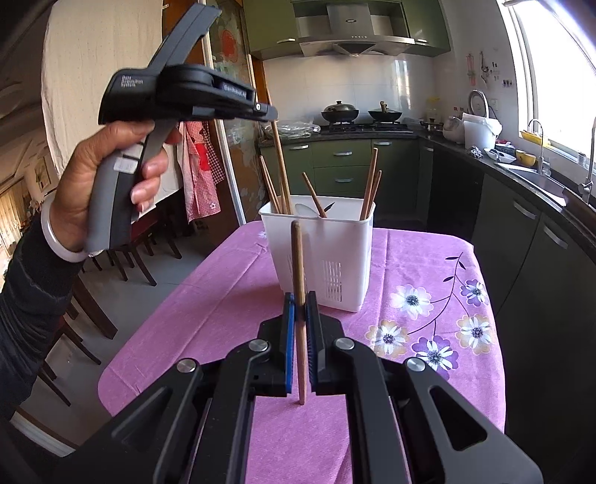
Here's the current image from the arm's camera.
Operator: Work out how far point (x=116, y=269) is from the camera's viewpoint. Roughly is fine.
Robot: ~1.9 m.
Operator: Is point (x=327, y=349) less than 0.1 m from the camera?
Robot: Yes.
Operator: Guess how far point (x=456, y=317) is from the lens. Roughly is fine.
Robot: ~0.3 m.
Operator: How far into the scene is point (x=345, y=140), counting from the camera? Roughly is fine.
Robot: ~1.6 m.
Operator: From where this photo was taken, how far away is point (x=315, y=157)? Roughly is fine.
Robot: ~1.7 m.
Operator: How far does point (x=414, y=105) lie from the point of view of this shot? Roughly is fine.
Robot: ~1.7 m.
